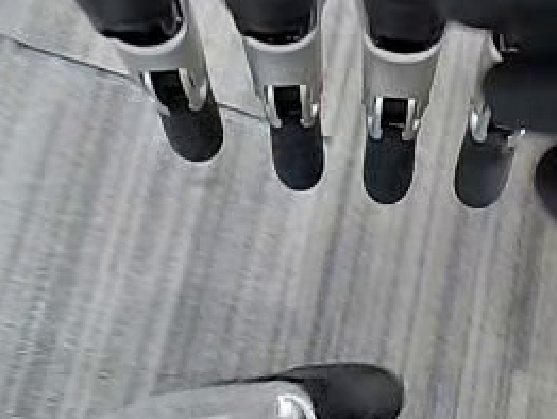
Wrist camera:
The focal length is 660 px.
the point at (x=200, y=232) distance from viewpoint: 0.635 metres.
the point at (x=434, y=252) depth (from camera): 0.660 metres.
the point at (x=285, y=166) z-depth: 0.189 metres.
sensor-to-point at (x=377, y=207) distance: 0.670 metres.
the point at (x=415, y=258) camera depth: 0.655 metres.
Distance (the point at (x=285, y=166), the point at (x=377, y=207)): 0.490 metres.
